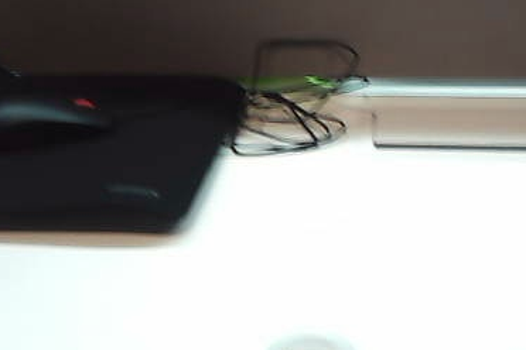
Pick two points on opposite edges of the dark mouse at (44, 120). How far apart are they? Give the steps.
True size: about 4.0 cm
Edge pixels: (43, 97), (47, 145)
Apparent size = sqrt((47 - 43)^2 + (145 - 97)^2) = 48 px
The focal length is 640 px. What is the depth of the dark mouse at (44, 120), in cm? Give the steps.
Distance from the camera = focal length * true size / apparent size = 640 * 4.0 / 48 = 53.3 cm
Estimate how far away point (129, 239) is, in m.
0.444
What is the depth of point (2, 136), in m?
0.523
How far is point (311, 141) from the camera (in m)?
0.583
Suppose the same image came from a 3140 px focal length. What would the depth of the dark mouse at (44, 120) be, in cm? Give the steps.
Distance from the camera = focal length * true size / apparent size = 3140 * 4.0 / 48 = 261.7 cm
